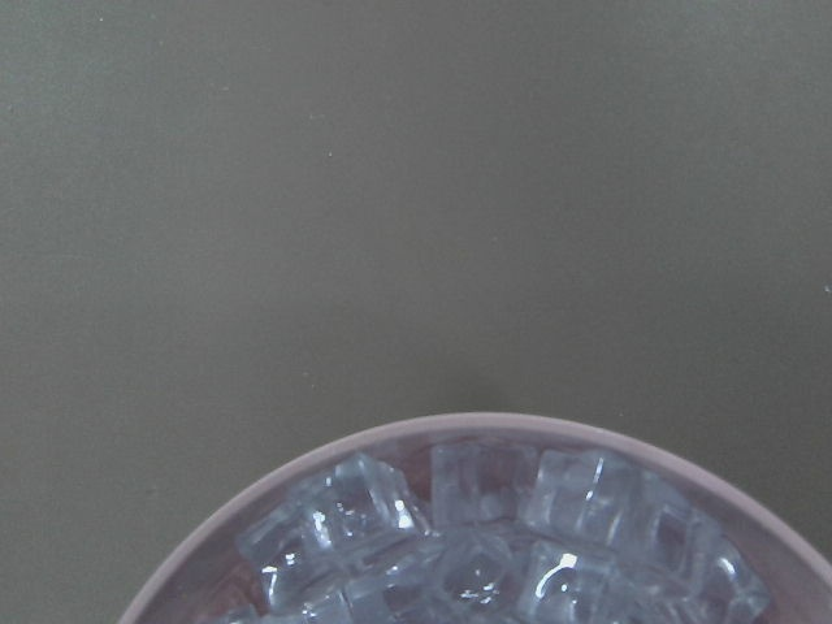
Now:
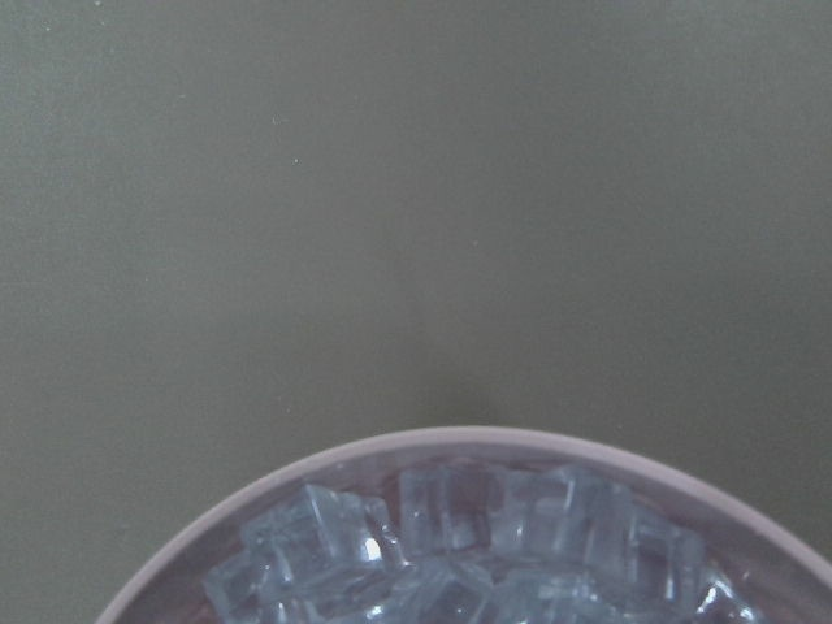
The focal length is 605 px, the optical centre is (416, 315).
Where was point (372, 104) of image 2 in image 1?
[403, 105]
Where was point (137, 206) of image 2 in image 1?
[178, 189]
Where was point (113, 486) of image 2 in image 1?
[145, 449]
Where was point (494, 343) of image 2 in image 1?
[508, 332]
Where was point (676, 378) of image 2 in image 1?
[677, 373]
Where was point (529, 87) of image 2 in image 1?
[551, 96]
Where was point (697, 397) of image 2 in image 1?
[695, 390]
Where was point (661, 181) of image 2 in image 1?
[670, 189]
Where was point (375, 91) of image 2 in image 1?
[406, 93]
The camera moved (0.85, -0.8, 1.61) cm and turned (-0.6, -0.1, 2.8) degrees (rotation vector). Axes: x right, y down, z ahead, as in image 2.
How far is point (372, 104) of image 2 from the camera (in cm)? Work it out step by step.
In image 1: (403, 105)
Lens distortion: small
With the camera's turn undone = (403, 105) rotated by (0.6, 0.1, -2.8) degrees = (394, 99)
Parallax in x = 394 − 372 = 22 px
Pixels from centre = 394 − 416 = -22 px
Depth = (focal length × move right − pixels from centre × move ahead) ÷ parallax = (605 × 0.85 − (-22) × 1.61) ÷ 22 = (514.25 − (-35.42)) ÷ 22 = 549.67 ÷ 22 = 25.0 cm
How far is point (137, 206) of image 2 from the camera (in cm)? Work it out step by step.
In image 1: (178, 189)
Lens distortion: small
With the camera's turn undone = (178, 189) rotated by (0.6, 0.1, -2.8) degrees = (173, 194)
Parallax in x = 173 − 137 = 36 px
Pixels from centre = 173 − 416 = -243 px
Depth = (focal length × move right − pixels from centre × move ahead) ÷ parallax = (605 × 0.85 − (-243) × 1.61) ÷ 36 = (514.25 − (-391.23)) ÷ 36 = 905.48 ÷ 36 = 25.2 cm
